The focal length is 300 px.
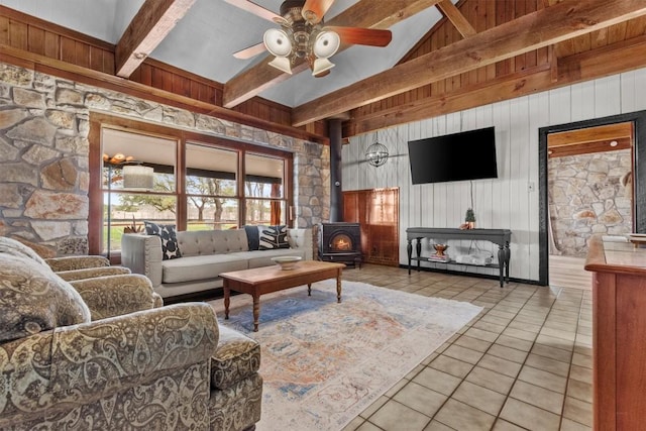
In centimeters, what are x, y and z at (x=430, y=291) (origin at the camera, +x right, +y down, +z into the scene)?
(142, 100, 395)

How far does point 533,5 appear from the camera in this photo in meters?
3.82

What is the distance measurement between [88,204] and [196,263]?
1424mm

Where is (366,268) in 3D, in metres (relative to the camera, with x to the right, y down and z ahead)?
(0.82, 1.00, 5.57)

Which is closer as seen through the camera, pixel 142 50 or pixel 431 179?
pixel 142 50

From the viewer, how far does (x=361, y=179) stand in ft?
21.0

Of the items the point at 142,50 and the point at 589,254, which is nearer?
the point at 589,254

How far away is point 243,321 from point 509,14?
199 inches

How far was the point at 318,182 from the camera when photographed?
20.0ft

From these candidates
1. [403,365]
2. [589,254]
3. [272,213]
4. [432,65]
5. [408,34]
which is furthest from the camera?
[272,213]

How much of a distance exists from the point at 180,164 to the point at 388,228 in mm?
3874

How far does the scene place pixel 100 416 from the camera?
871mm

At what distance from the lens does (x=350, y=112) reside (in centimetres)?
598

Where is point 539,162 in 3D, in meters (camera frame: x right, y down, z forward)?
(3.12, -0.77, 4.30)

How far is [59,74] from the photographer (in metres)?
3.19

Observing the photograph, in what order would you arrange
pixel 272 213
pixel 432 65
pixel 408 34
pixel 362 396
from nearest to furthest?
pixel 362 396, pixel 432 65, pixel 408 34, pixel 272 213

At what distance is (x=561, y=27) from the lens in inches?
109

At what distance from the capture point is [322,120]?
6051mm

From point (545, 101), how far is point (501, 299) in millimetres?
2934

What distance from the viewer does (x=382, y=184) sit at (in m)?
6.06

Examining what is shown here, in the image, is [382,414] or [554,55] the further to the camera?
[554,55]

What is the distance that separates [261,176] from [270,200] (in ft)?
1.53

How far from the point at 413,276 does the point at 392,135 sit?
9.13 ft
